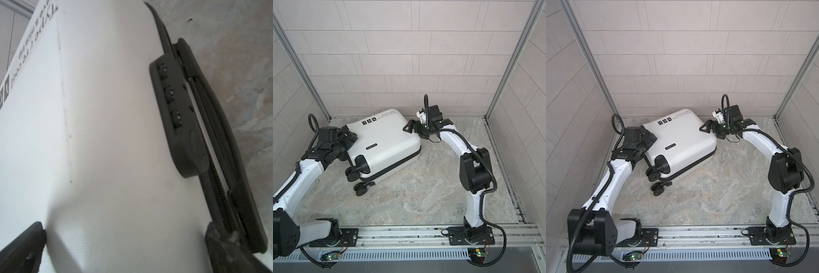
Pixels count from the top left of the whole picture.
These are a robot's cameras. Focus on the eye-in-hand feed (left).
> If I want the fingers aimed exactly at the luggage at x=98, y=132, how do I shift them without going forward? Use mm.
left by 12; up by 48
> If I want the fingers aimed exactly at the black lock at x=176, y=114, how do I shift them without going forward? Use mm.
right by 35; up by 55
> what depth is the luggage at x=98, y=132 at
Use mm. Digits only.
93
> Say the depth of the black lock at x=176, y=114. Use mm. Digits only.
99
